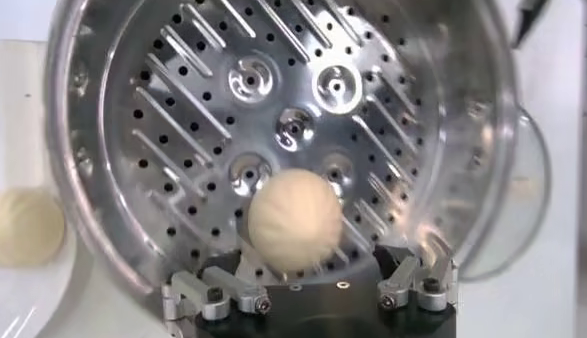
| farther target (point (x=508, y=247), the perforated tray located at (x=298, y=90)) | point (x=508, y=247) |
| which farther point (x=139, y=282) vs point (x=337, y=67) | point (x=337, y=67) |
| estimated depth of point (x=370, y=28) (cm) | 28.8 |
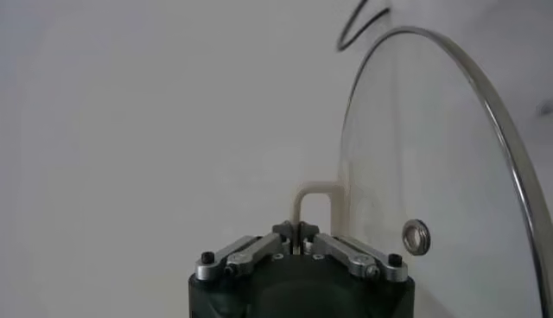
| estimated depth of point (x=168, y=292) (cm) | 50.1 |
